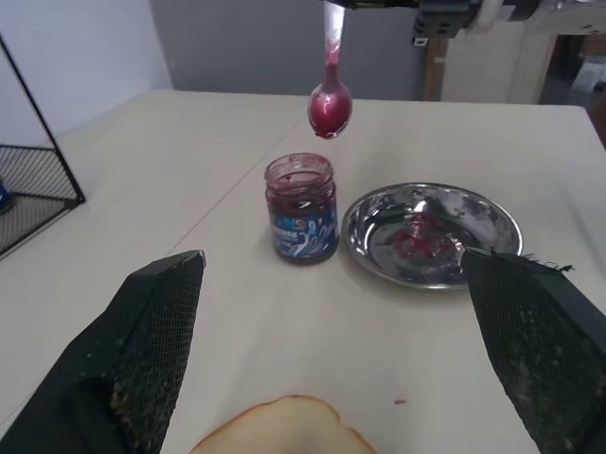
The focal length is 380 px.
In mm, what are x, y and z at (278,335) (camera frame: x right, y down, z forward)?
(-19, 76, 268)

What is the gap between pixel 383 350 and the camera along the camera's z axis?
0.25 meters

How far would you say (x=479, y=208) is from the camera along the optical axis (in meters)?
0.33

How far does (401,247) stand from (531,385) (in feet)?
0.83

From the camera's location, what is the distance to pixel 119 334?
2.40 inches

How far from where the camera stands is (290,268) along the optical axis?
32.3 cm

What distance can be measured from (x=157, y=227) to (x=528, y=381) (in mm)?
384

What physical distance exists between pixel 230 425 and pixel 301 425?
4.0cm

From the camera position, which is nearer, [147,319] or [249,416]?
[147,319]

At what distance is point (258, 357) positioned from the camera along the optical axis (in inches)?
10.02

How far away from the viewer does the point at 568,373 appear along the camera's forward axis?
0.06 m

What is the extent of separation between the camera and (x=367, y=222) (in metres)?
0.34

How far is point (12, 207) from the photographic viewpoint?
0.46 meters

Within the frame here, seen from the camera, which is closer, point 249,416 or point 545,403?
point 545,403

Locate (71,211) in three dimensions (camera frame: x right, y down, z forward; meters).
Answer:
(-0.281, -0.021, 0.444)

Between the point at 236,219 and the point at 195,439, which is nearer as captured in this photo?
the point at 195,439

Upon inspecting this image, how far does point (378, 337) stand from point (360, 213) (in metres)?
0.13

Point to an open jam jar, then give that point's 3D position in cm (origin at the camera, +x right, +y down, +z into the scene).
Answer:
(300, 209), at (-0.3, -1.5, 28.6)
